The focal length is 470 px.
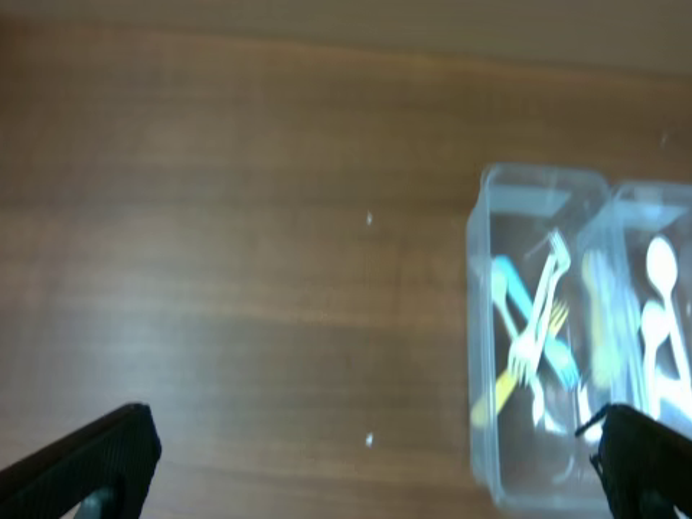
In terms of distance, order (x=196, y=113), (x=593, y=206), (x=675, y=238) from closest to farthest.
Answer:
(x=593, y=206)
(x=675, y=238)
(x=196, y=113)

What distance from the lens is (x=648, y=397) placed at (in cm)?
47.1

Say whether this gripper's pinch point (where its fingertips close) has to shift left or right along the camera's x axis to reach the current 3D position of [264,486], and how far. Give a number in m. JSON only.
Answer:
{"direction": "left", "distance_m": 0.082}

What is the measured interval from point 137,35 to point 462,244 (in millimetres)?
501

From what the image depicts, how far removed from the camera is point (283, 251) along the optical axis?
52.8 cm

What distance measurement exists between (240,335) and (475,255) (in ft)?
0.871

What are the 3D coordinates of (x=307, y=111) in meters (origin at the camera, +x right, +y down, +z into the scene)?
(-0.047, -0.186, 0.594)

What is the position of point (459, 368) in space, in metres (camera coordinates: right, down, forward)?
(0.119, 0.114, 0.483)

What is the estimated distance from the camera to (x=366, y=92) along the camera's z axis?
606 millimetres

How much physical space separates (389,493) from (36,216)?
47.9 centimetres

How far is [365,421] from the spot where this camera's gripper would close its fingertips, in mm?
391

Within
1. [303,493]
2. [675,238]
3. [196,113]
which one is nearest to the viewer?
[303,493]

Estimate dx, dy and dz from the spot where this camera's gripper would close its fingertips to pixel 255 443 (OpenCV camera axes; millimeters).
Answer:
(-93, 144, 363)

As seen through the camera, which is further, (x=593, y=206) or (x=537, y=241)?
(x=537, y=241)

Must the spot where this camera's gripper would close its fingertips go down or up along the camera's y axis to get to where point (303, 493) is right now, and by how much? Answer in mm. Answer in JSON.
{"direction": "down", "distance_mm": 187}

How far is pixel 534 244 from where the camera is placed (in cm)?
53.1

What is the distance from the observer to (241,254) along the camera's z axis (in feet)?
1.727

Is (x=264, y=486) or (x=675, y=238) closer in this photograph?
(x=264, y=486)

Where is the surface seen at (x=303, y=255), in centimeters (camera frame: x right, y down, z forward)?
(-4.6, -0.4, 52.7)

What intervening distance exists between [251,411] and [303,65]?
43.4 cm

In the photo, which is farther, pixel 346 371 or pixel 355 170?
pixel 355 170

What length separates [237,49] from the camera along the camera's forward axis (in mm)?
627

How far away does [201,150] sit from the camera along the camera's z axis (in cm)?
57.3

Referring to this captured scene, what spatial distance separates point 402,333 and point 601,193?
0.249 m

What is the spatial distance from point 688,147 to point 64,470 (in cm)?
73.6

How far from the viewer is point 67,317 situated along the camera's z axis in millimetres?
500

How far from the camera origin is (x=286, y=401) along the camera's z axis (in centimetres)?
47.1
